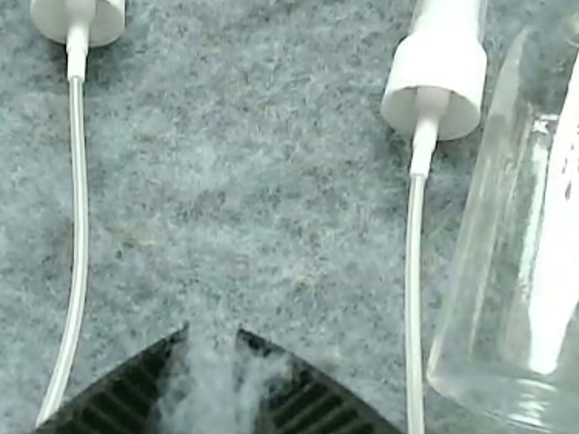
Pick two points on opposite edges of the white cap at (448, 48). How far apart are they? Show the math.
Real size ≈ 2.0 cm
Edges: (402, 42), (486, 54)
Size in pixels = √((486 − 402)² + (54 − 42)²) = 85 px
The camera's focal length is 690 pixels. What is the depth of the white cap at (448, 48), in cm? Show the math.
Depth = focal length × real size ÷ size in pixels = 690 × 2.0 ÷ 85 = 16.2 cm
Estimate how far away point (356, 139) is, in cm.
17.9
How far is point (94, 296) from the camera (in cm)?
16.5
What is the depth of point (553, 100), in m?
0.156
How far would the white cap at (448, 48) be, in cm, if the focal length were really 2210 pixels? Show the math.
Depth = focal length × real size ÷ size in pixels = 2210 × 2.0 ÷ 85 = 52.0 cm
